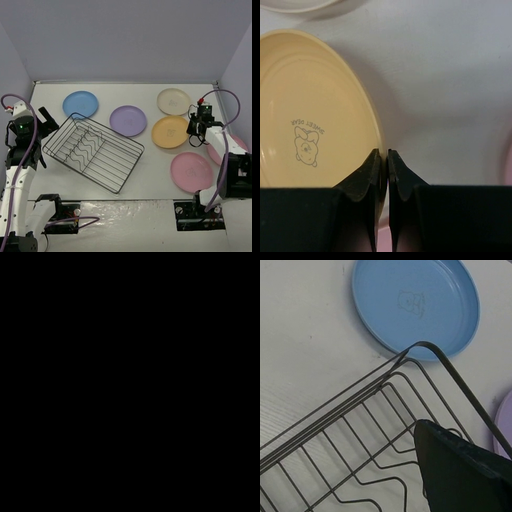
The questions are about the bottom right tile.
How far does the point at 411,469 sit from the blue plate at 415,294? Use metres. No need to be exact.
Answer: 0.25 m
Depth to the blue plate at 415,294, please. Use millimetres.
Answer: 475 mm
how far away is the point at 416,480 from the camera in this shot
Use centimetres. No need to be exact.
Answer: 41 cm
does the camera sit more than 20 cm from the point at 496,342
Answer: Yep
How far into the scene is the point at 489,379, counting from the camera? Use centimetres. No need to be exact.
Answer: 50 cm
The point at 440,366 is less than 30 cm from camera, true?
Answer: Nope
